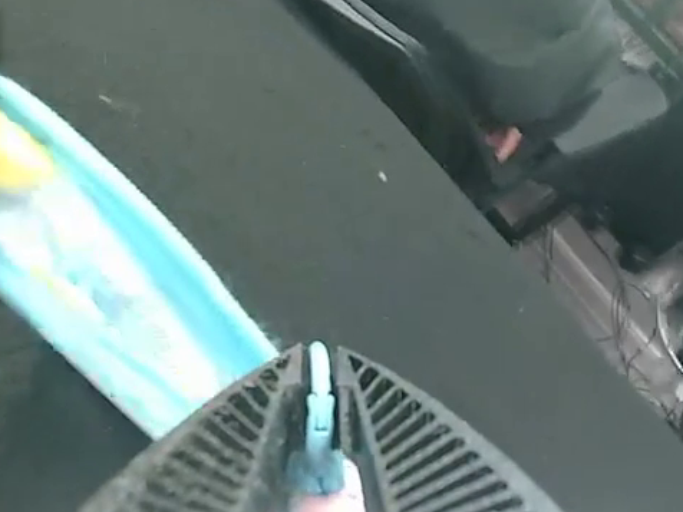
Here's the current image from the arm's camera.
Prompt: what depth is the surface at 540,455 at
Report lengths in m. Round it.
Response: 0.38m, roughly.

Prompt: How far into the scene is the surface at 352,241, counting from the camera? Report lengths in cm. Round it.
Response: About 41cm.

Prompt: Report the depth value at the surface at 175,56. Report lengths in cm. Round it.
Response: 44cm or so.

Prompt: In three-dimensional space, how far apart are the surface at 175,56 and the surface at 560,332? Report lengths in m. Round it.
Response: That's roughly 0.32m.

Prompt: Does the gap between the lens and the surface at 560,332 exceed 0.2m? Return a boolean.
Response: true

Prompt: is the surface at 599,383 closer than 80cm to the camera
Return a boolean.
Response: true

